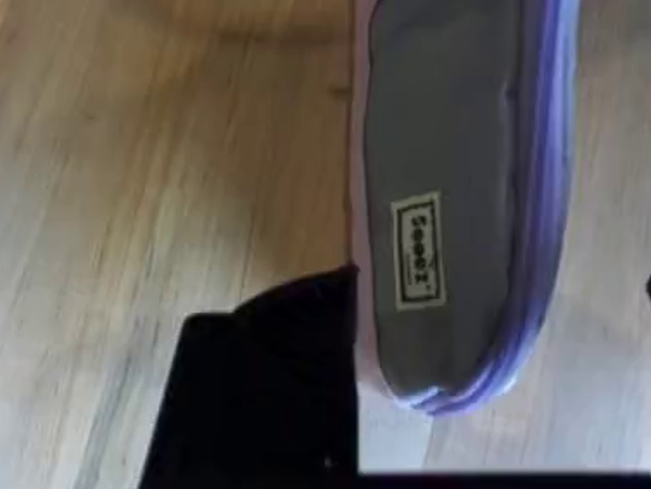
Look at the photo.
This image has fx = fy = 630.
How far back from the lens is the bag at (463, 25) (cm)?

Roughly 20.3 cm from the viewpoint.

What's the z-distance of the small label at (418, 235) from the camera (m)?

The camera is 0.217 m from the small label at (418, 235).

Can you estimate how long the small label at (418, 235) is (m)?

Approximately 0.038 m.

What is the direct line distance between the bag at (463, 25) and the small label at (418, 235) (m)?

Approximately 0.070 m.

